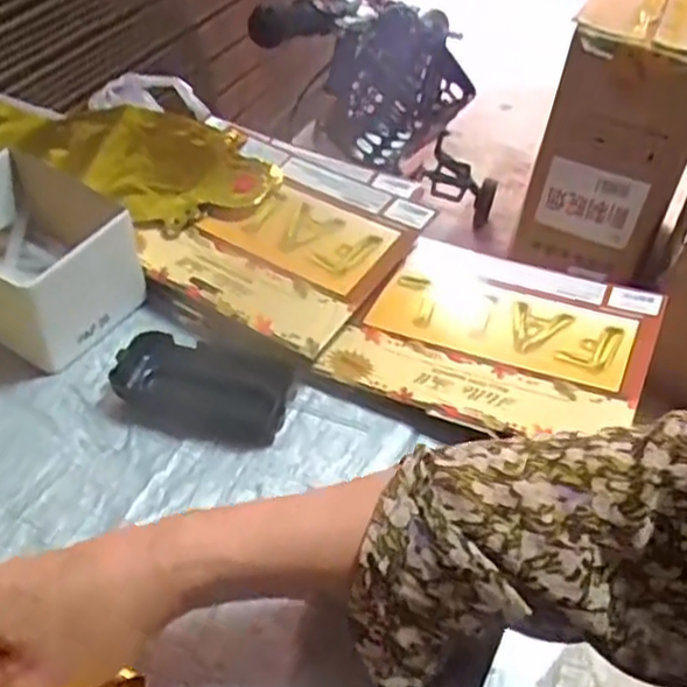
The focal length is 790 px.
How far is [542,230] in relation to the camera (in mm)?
1633

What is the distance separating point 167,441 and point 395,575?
20.2 centimetres

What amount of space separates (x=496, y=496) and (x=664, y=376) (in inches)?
49.98

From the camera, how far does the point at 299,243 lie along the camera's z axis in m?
0.561

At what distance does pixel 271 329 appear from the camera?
510mm

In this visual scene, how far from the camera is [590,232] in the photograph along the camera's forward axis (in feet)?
5.259

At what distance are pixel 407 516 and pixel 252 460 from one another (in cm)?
16.5

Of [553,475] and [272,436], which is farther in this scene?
[272,436]

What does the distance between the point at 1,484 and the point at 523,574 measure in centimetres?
29.7

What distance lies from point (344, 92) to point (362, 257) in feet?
1.815

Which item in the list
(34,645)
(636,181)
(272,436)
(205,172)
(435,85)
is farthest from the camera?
(636,181)

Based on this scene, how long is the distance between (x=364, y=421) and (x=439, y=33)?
81.2 cm

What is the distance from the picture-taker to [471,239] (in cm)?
188.7

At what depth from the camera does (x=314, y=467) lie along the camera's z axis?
46.6 cm

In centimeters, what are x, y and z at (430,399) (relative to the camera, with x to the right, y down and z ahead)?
(5.4, 3.5, 48.9)

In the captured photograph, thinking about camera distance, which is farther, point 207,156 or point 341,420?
point 207,156

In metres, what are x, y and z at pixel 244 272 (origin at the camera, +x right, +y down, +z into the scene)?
(-0.069, -0.049, 0.546)

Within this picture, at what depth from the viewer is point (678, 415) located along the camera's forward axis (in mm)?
342

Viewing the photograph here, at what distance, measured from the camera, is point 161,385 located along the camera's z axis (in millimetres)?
493

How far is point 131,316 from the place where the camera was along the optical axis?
539 mm

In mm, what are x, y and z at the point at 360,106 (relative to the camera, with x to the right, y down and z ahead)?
(22, -308, 1042)

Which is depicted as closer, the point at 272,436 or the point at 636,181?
the point at 272,436

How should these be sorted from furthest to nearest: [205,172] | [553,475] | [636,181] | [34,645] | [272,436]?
[636,181] → [205,172] → [272,436] → [553,475] → [34,645]
